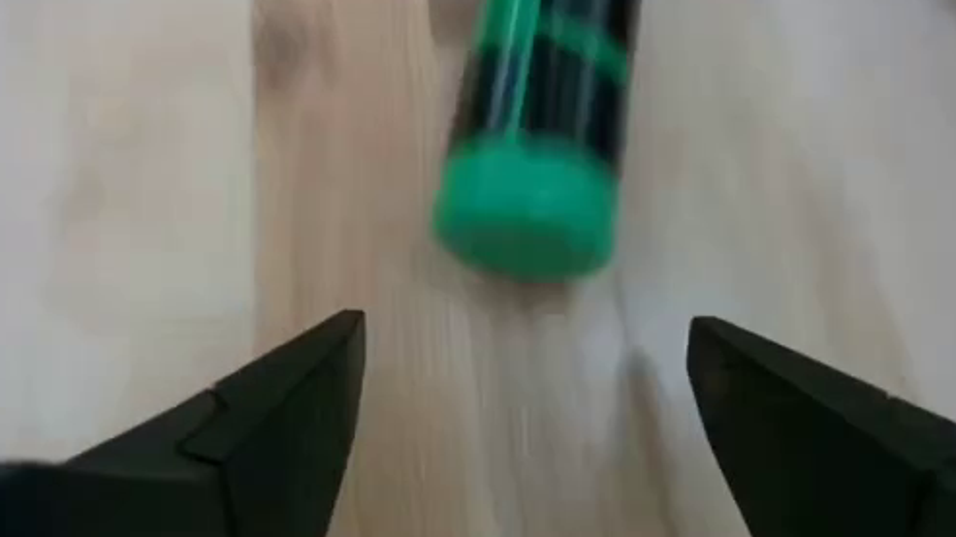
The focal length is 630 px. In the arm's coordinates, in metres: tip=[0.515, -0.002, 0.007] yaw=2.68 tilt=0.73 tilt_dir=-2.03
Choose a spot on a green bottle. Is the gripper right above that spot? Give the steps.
Green bottle: at (547, 82)
Spot straight below the gripper: (526, 356)
Gap right in the image ~ 0.004 m
Gap up in the image ~ 0.044 m
Image right, in the arm's axes = (cos(yaw), sin(yaw)) = (cos(2.68), sin(2.68)) = (-0.895, 0.445)
Image up, in the arm's axes = (-sin(yaw), cos(yaw)) = (-0.445, -0.895)
Move = gap right * image right + gap up * image up = 0.004 * (-0.895, 0.445) + 0.044 * (-0.445, -0.895) = (-0.023, -0.038) m
Goal = tip + move = (0.515, -0.002) + (-0.023, -0.038) = (0.492, -0.040) m
Length of the move = sqrt((-0.023)**2 + (-0.038)**2) = 0.044 m
Lined up (within 0.02 m)? 0.044 >= 0.02, so no
